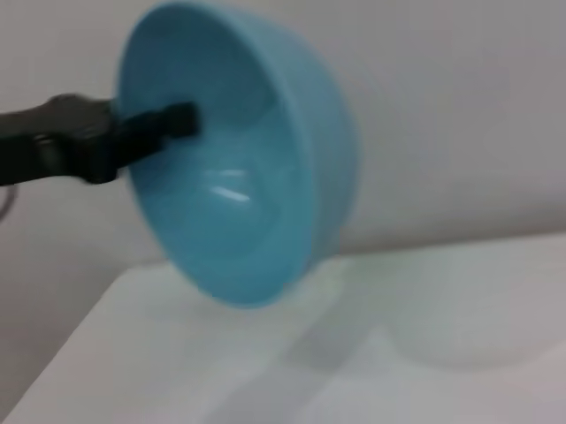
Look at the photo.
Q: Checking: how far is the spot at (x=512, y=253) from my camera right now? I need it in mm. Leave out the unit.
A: 392
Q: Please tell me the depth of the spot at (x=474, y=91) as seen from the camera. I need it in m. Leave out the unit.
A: 0.389
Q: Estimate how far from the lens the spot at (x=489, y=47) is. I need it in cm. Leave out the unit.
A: 36.7
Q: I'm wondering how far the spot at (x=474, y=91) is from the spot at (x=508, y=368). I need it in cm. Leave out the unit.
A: 19.3
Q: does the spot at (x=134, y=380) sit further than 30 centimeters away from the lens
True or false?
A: true
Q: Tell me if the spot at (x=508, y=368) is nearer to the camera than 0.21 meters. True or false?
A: false
